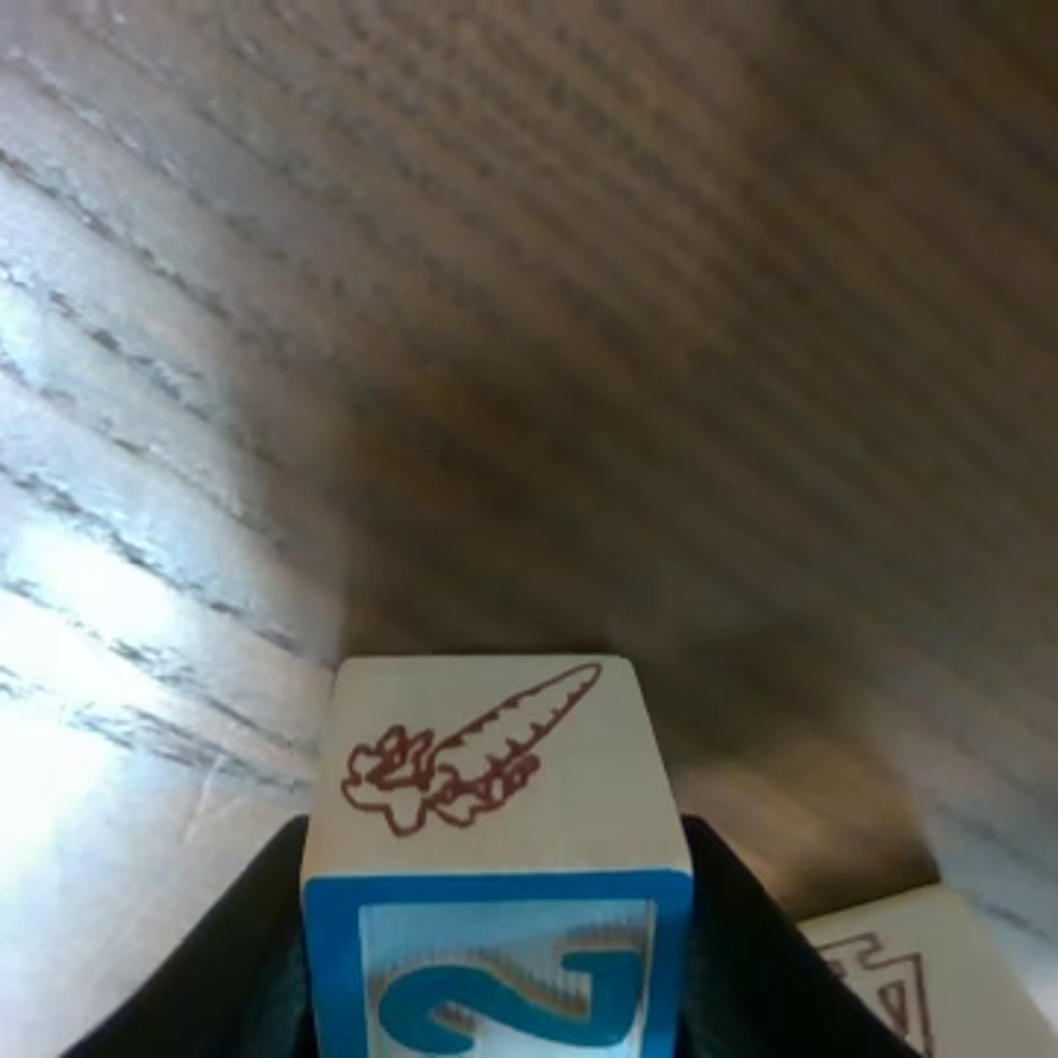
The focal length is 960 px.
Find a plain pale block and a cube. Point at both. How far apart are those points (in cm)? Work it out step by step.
Plain pale block: pixel (909, 950), depth: about 10.8 cm
Cube: pixel (498, 856), depth: about 7.2 cm
Offset in the image plane: about 5.3 cm
Depth offset = 10.8 - 7.2 = 3.6 cm
Distance = sqrt(offset in the image plane^2 + depth offset^2) = sqrt(5.3^2 + 3.6^2) = 6.4 cm
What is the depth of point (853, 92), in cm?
7.7
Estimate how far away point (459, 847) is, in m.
0.073
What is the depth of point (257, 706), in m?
0.097
